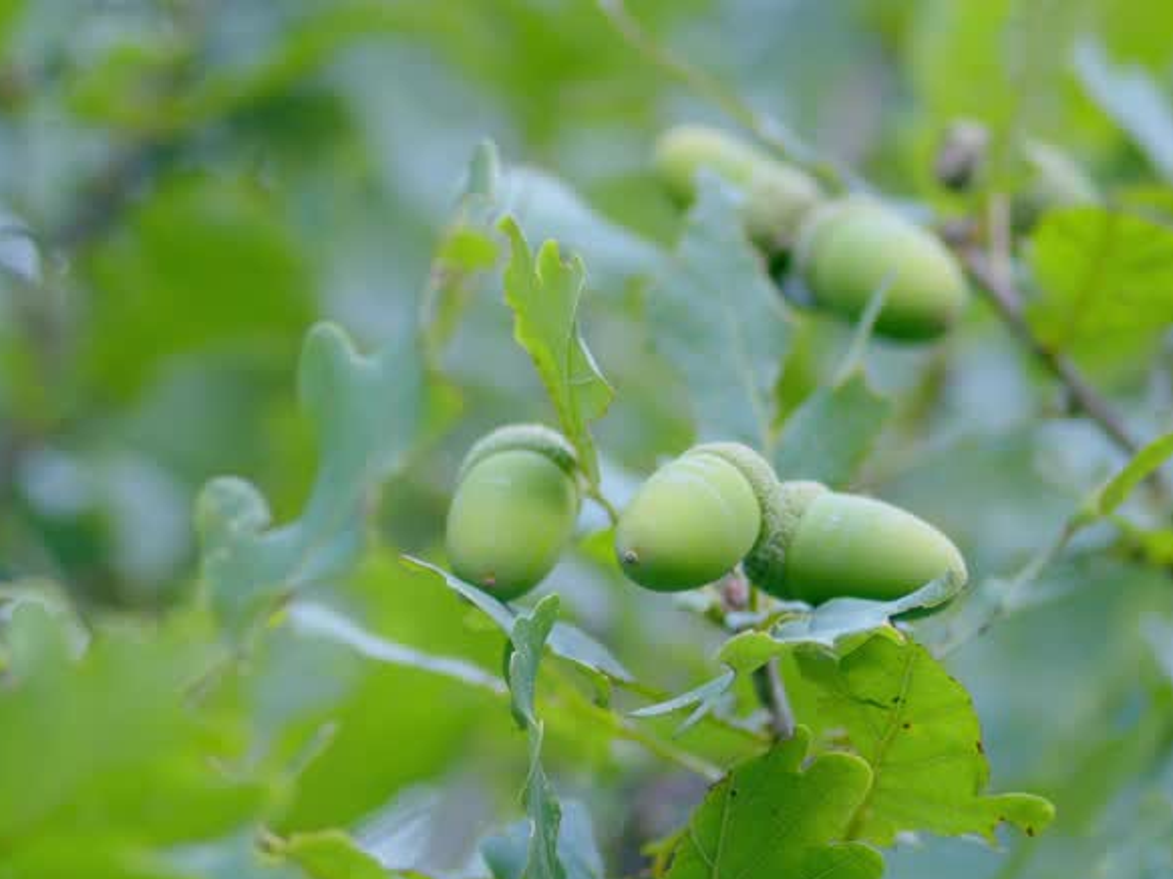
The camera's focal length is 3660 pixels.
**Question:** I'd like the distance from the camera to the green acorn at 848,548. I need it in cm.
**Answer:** Maybe 48.7 centimetres.

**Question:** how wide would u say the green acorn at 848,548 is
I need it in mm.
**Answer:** I'd estimate 14 millimetres.

